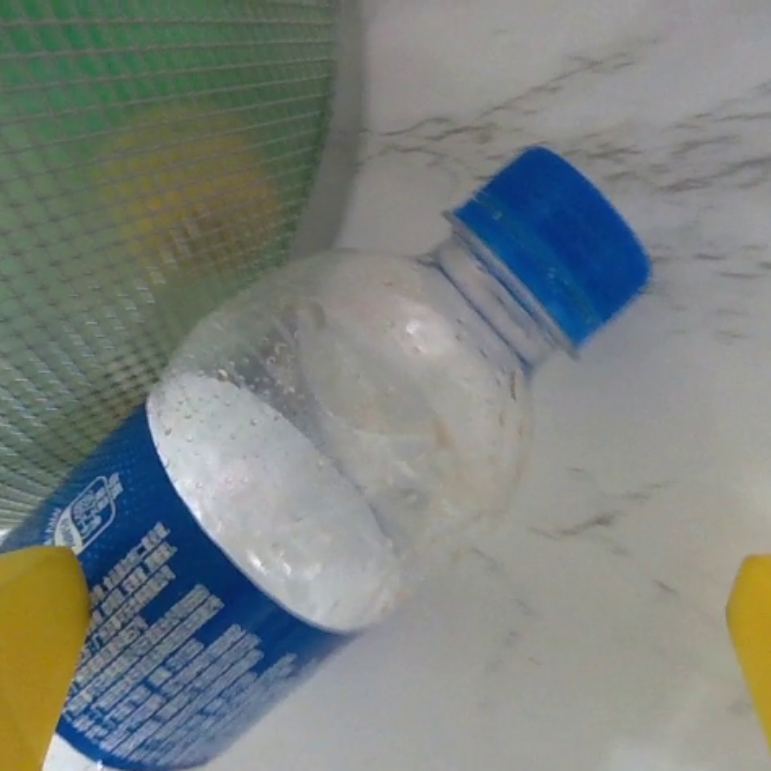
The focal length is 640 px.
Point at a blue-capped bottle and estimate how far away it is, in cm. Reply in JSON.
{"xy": [339, 488], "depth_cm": 9.3}
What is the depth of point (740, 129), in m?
0.118
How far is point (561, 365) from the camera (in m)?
0.127
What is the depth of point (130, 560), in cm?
8.9
